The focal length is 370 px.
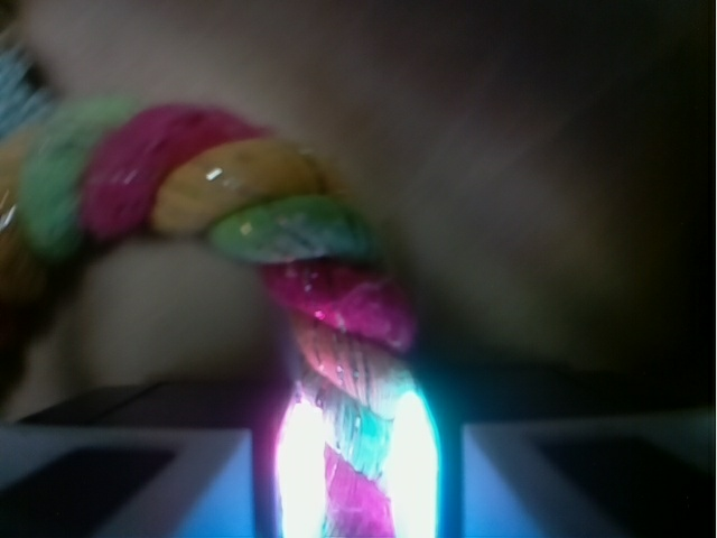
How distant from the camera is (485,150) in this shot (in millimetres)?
73

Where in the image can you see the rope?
(326, 304)

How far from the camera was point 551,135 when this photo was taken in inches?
2.87

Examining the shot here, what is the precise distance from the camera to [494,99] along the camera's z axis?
0.073m

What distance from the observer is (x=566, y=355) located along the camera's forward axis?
0.246 ft

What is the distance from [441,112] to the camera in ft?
0.240
